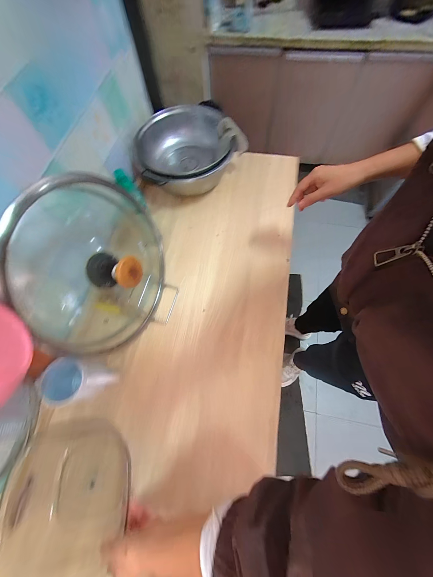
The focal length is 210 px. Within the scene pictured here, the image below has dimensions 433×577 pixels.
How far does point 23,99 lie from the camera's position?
339 mm

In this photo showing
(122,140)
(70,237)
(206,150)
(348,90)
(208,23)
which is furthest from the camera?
(348,90)

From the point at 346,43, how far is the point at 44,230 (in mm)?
1531

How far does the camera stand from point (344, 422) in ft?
3.421

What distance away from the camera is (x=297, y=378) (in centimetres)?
110.0

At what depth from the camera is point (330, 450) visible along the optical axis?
101.0 centimetres

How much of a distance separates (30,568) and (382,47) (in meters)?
2.048

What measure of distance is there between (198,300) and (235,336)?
0.130m

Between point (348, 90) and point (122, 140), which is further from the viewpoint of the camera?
point (348, 90)

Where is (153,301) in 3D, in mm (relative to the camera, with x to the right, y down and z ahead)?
(-159, 32, 539)

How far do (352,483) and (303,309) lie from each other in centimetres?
117.1

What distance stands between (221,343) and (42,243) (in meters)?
0.440

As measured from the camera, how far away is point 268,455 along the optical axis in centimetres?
41.5

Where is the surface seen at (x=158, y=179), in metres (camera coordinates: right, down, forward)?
(-0.151, -0.284, 0.558)

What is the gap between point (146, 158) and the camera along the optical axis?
0.632 metres

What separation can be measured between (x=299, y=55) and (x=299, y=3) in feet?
1.048

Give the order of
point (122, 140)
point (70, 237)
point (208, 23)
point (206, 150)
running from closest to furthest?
point (70, 237), point (122, 140), point (206, 150), point (208, 23)

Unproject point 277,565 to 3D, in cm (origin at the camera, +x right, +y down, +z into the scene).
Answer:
(5.3, 23.9, 18.5)

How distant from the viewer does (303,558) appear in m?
0.159

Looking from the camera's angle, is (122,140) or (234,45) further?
(234,45)

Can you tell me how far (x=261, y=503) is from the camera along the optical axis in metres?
0.216

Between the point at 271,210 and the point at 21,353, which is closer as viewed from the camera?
the point at 21,353

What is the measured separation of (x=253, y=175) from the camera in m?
0.691
